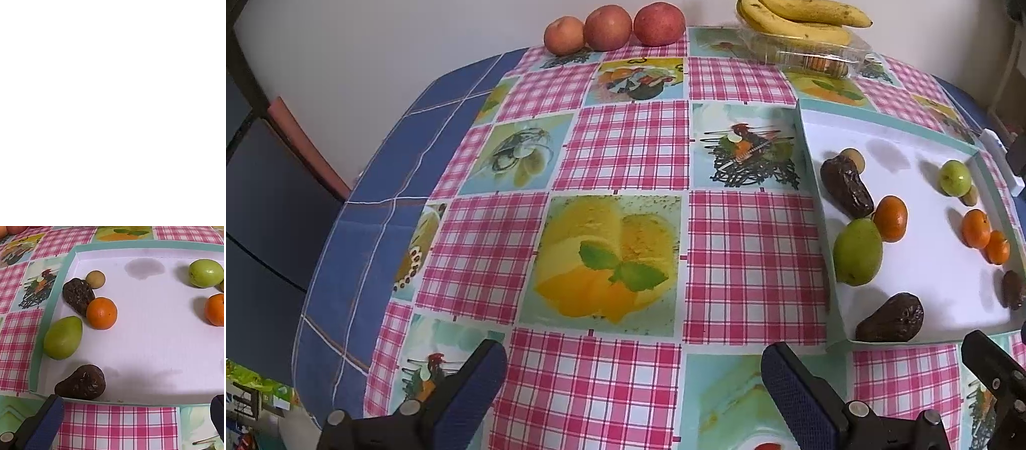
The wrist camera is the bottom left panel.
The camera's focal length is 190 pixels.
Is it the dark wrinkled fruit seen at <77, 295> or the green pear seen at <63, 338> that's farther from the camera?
The dark wrinkled fruit
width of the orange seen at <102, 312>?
1.3 in
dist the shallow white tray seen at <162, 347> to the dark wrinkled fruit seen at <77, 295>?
4.6 in
